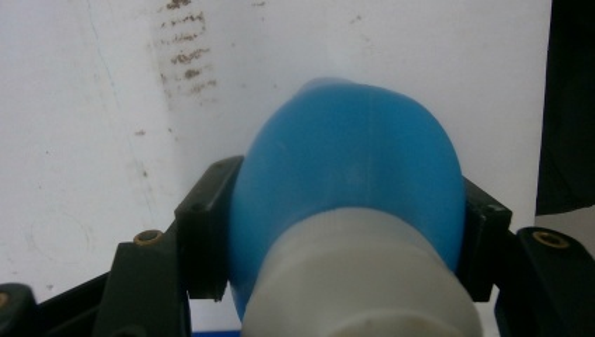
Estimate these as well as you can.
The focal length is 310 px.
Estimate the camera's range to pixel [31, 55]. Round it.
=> 22 centimeters
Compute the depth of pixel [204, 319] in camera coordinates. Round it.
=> 27 centimeters
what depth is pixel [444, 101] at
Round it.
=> 21 centimeters
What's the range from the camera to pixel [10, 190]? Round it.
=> 25 centimeters
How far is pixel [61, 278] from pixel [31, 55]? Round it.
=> 19 centimeters
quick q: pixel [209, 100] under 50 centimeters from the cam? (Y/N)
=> Y
